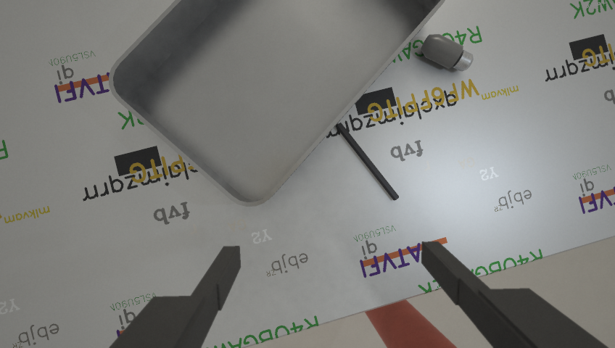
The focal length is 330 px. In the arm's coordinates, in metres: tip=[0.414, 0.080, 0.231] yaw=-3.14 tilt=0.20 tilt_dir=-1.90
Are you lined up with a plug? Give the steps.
Plug: pixel (446, 52)
Where the gripper would land: (309, 222)
Offset right in the picture ≈ 0.120 m
Offset up in the picture ≈ 0.146 m
Picture right, in the arm's axes = (cos(yaw), sin(yaw)) = (cos(-3.14), sin(-3.14)) = (-1.000, -0.002)
Picture up, in the arm's axes = (-sin(yaw), cos(yaw)) = (0.002, -1.000)
Move = offset right × picture right + offset up × picture up = 0.120 × (-1.000, -0.002) + 0.146 × (0.002, -1.000) = (-0.120, -0.146) m
New position = tip + move = (0.414, 0.080) + (-0.120, -0.146) = (0.294, -0.066) m
Length of the move = √((-0.120)² + (-0.146)²) = 0.189 m
Lined up (within 0.02 m)? 0.189 ≥ 0.02, so no
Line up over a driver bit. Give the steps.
Driver bit: pixel (367, 162)
Where the gripper would land: (309, 222)
Offset right in the picture ≈ 0.052 m
Offset up in the picture ≈ 0.053 m
Picture right, in the arm's axes = (cos(yaw), sin(yaw)) = (cos(-3.14), sin(-3.14)) = (-1.000, -0.002)
Picture up, in the arm's axes = (-sin(yaw), cos(yaw)) = (0.002, -1.000)
Move = offset right × picture right + offset up × picture up = 0.052 × (-1.000, -0.002) + 0.053 × (0.002, -1.000) = (-0.052, -0.053) m
New position = tip + move = (0.414, 0.080) + (-0.052, -0.053) = (0.362, 0.027) m
Length of the move = √((-0.052)² + (-0.053)²) = 0.074 m
Lined up to begin with (within 0.02 m)? 0.074 ≥ 0.02, so no
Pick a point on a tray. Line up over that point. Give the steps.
Tray: pixel (259, 80)
Where the gripper would land: (309, 222)
Offset right in the picture ≈ -0.043 m
Offset up in the picture ≈ 0.127 m
Picture right, in the arm's axes = (cos(yaw), sin(yaw)) = (cos(-3.14), sin(-3.14)) = (-1.000, -0.002)
Picture up, in the arm's axes = (-sin(yaw), cos(yaw)) = (0.002, -1.000)
Move = offset right × picture right + offset up × picture up = -0.043 × (-1.000, -0.002) + 0.127 × (0.002, -1.000) = (0.043, -0.127) m
New position = tip + move = (0.414, 0.080) + (0.043, -0.127) = (0.457, -0.047) m
Length of the move = √(0.043² + (-0.127)²) = 0.134 m
Lined up to begin with (within 0.02 m)? 0.134 ≥ 0.02, so no
